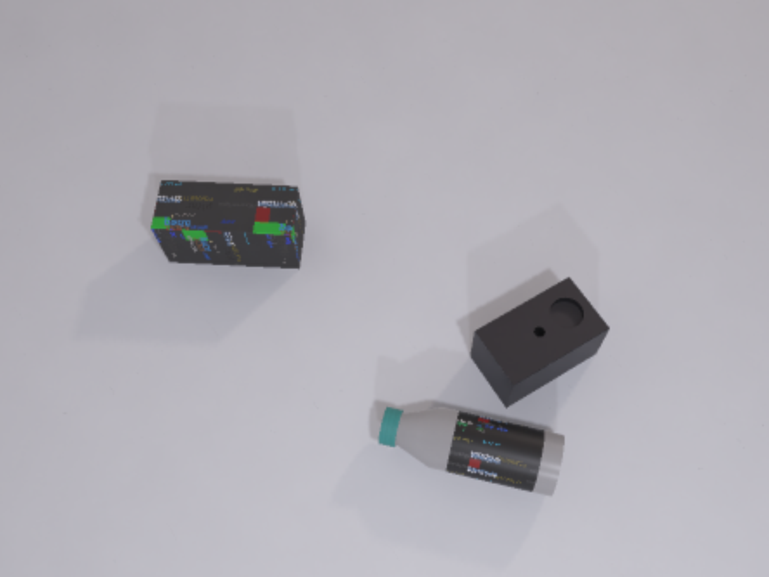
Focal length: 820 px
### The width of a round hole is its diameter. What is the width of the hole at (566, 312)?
2.7 centimetres

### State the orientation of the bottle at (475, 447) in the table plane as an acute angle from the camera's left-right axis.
14 degrees

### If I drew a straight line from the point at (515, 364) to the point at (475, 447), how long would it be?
7.2 centimetres

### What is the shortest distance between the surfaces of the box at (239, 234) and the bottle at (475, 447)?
15.9 centimetres

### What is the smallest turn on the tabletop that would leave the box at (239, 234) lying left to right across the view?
4 degrees

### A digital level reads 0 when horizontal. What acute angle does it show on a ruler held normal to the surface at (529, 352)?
90 degrees

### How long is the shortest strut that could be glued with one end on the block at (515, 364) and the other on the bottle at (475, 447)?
2.1 centimetres

